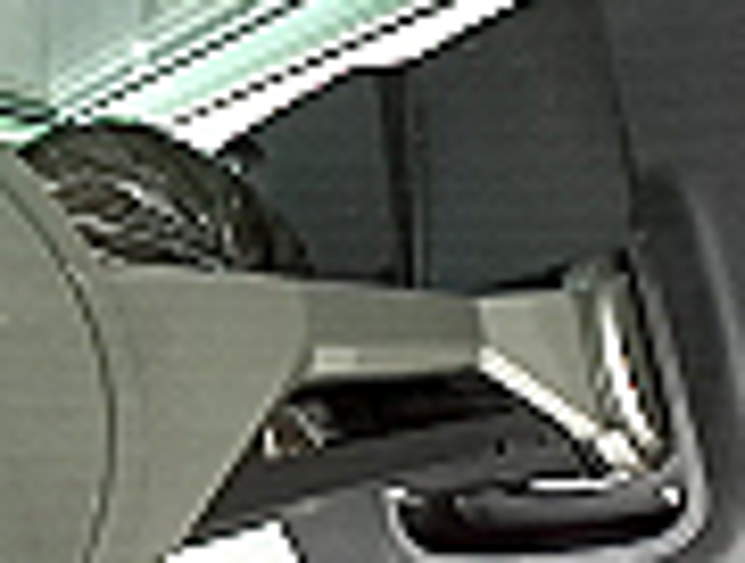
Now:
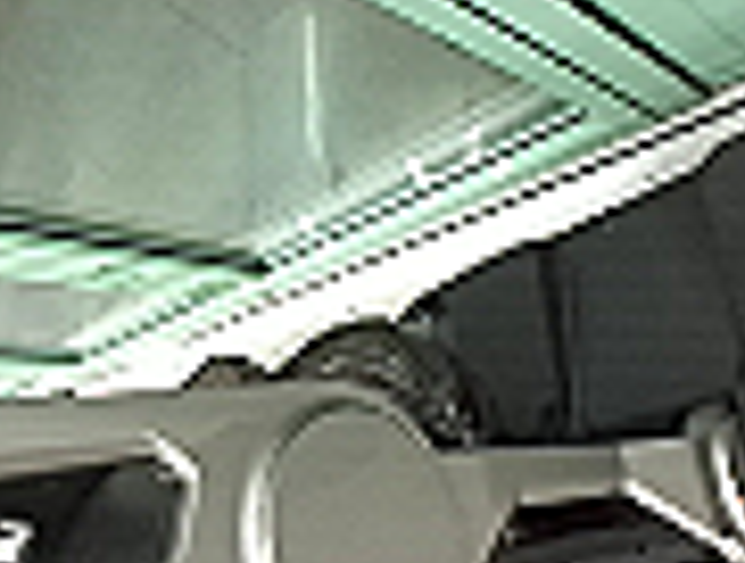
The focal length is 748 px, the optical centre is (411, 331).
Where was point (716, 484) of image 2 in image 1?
[598, 356]
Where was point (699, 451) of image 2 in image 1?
[577, 319]
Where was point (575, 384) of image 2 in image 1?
[420, 249]
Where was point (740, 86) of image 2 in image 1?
out of view
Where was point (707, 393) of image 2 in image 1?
[590, 249]
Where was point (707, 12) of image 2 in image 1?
out of view
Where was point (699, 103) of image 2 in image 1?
out of view
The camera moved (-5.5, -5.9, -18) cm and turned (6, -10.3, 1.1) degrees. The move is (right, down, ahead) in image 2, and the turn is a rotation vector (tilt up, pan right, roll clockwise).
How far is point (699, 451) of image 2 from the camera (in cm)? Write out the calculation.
Same point in image 1: (577, 319)
Lens distortion: small
Corrected for the turn = (577, 319) rotated by (-6, 10.3, -1.1) degrees = (727, 395)
Disparity in y = 395 - 451 = -56 px
Pixels from centre = 395 - 331 = 64 px
Depth = (focal length * move down - pixels from centre * move ahead) / disparity = (748 * (-5.9) - 64 * (-18)) / (-56) = (-4413.2 - (-1152)) / (-56) = -3261.2 / (-56) = 58.2 cm
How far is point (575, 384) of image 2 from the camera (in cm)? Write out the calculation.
Same point in image 1: (420, 249)
Lens distortion: small
Corrected for the turn = (420, 249) rotated by (-6, 10.3, -1.1) degrees = (555, 326)
Disparity in y = 326 - 384 = -58 px
Pixels from centre = 326 - 331 = -5 px
Depth = (focal length * move down - pixels from centre * move ahead) / disparity = (748 * (-5.9) - (-5) * (-18)) / (-58) = (-4413.2 - 90) / (-58) = -4503.2 / (-58) = 77.6 cm
